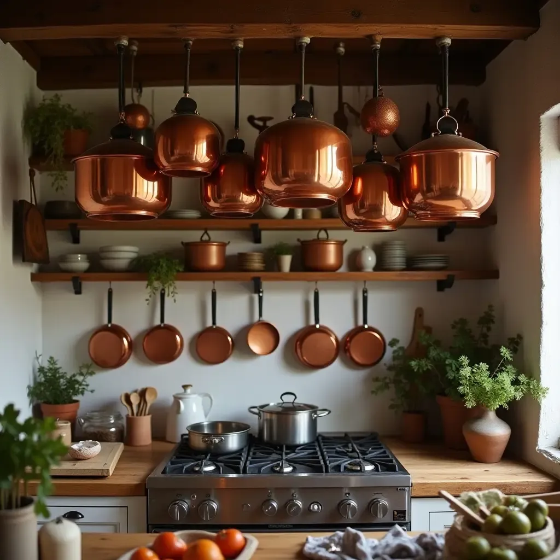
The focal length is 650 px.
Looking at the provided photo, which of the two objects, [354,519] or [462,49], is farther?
[462,49]

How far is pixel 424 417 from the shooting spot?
10.3ft

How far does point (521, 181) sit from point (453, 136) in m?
1.28

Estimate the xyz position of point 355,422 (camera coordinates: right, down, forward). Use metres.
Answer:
(0.38, 0.72, 3.29)

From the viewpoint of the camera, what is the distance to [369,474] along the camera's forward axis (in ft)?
8.28

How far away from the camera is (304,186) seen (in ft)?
5.17

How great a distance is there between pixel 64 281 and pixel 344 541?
2.10m

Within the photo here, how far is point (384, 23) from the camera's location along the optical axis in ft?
8.05

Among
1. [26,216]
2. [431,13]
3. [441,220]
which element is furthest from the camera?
[26,216]

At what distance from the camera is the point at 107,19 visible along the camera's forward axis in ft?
8.05

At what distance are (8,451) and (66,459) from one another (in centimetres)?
151

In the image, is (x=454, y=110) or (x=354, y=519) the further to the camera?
(x=454, y=110)

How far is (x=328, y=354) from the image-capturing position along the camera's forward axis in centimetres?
325

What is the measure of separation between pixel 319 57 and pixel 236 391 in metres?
1.73

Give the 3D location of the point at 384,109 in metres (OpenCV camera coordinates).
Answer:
(0.31, -0.51, 1.96)

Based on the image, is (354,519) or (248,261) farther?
(248,261)

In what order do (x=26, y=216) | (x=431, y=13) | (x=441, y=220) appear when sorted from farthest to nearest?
(x=26, y=216), (x=431, y=13), (x=441, y=220)

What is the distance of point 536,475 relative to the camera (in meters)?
2.58

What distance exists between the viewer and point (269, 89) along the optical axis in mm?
3326

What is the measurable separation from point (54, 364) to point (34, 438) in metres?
1.94

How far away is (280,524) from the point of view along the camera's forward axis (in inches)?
98.7

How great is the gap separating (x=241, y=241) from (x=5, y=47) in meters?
1.38

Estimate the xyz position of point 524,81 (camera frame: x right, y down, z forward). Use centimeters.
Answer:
(105, -85, 278)
